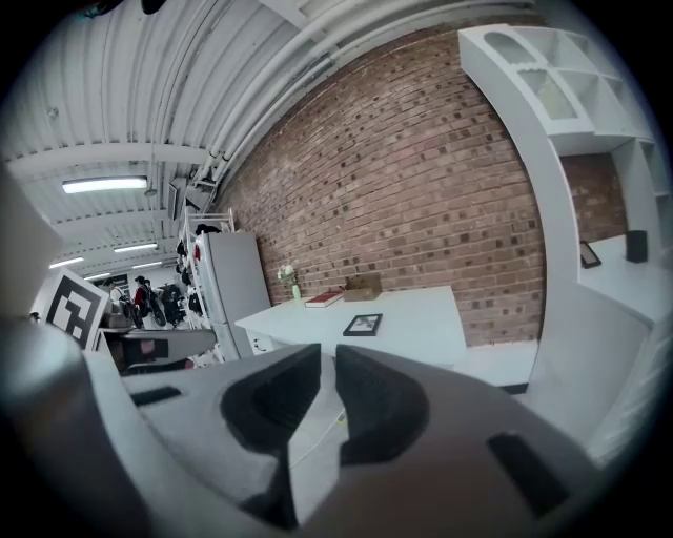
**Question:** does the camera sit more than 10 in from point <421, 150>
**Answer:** yep

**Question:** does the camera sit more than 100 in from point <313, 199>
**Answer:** nope

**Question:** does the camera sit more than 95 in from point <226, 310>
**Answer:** nope

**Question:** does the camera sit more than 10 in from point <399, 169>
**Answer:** yep

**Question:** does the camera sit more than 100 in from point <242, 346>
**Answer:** nope

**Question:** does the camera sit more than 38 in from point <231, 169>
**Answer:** yep

